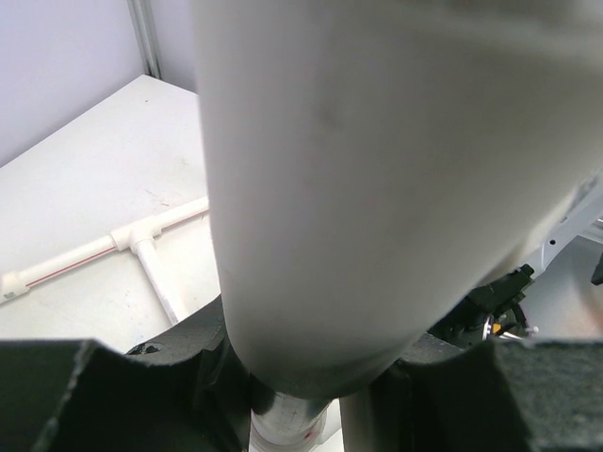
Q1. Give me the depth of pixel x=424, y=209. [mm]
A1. 51 millimeters.

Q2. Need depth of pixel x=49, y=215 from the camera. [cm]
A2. 53.6 centimeters.

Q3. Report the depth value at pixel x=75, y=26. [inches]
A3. 23.0 inches.

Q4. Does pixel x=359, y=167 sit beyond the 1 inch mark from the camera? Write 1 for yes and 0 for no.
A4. 1

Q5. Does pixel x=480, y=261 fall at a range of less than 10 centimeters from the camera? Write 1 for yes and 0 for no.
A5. 1

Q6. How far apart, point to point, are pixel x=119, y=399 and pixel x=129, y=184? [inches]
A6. 24.3 inches.

